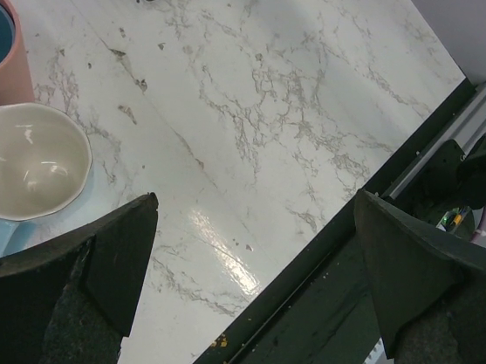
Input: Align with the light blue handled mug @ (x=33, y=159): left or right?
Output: The answer is left.
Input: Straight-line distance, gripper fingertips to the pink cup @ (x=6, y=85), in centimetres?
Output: The gap is 22 cm.
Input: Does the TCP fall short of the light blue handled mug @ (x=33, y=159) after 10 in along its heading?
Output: no
